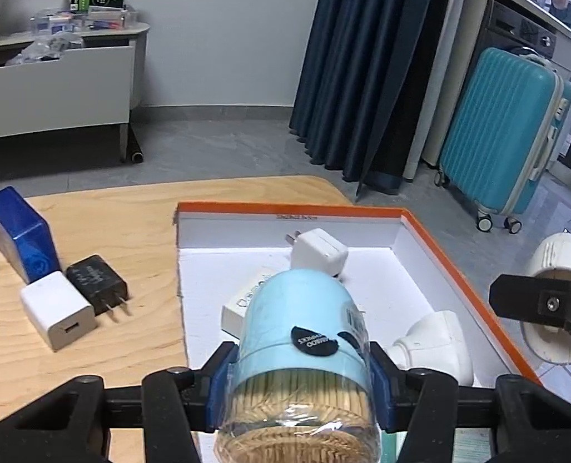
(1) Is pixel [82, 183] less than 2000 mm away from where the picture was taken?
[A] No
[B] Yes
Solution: B
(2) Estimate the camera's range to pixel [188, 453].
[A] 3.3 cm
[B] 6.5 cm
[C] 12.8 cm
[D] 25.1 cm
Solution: B
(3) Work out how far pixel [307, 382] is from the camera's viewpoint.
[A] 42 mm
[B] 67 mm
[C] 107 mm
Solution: C
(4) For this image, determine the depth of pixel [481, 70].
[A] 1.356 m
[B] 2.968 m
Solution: A
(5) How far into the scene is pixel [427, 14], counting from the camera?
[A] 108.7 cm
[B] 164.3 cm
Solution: A
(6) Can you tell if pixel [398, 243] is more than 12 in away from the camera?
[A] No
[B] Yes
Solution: B
